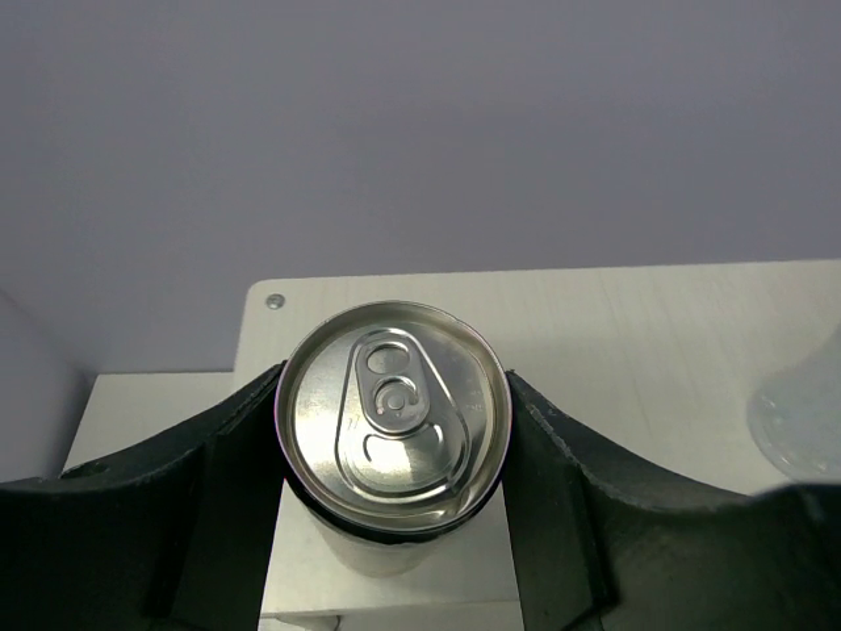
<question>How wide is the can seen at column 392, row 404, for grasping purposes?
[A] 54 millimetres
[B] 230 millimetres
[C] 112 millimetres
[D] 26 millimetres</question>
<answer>A</answer>
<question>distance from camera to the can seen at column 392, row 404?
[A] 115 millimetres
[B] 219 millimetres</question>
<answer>A</answer>
